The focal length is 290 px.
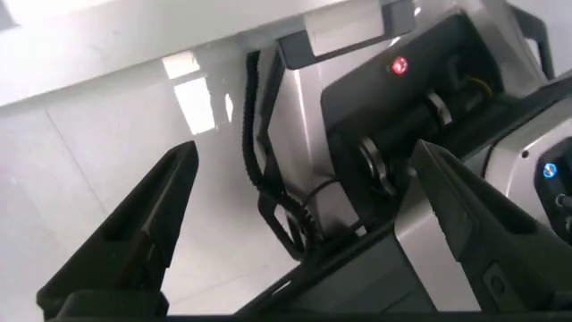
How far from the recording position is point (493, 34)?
1.194 ft
